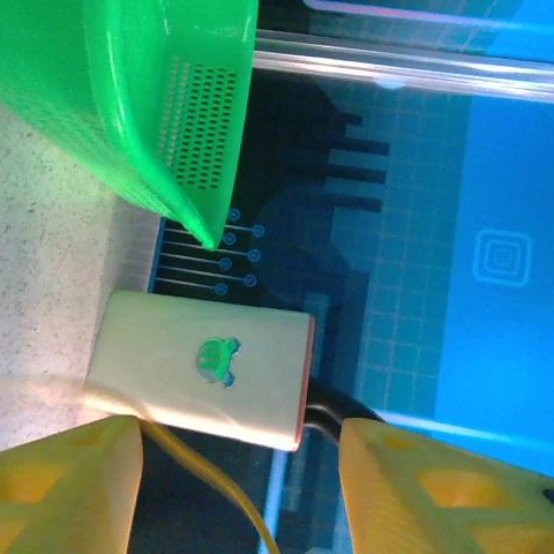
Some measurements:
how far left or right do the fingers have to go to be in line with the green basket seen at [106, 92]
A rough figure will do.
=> Left by 0.04 metres
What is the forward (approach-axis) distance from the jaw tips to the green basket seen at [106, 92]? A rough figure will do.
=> 0.08 metres
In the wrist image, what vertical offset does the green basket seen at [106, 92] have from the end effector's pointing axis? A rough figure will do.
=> Up by 0.06 metres
